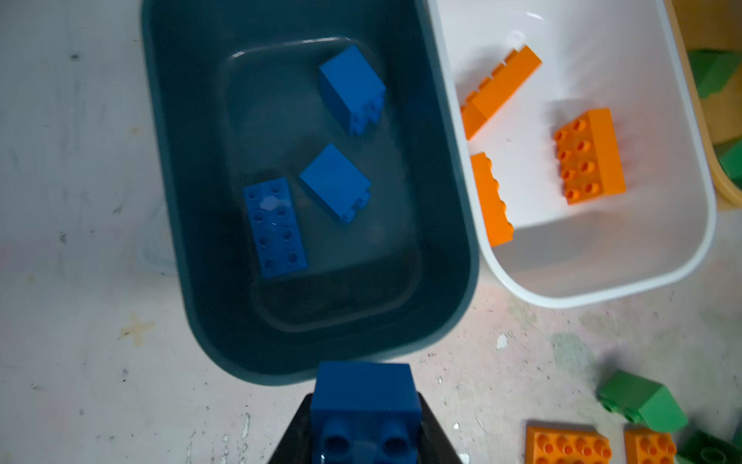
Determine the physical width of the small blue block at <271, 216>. 3.1 centimeters.
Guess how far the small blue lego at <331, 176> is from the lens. 17.9 centimeters.
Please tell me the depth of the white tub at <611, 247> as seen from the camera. 21.1 centimeters.
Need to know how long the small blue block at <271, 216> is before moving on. 6.3 centimeters.
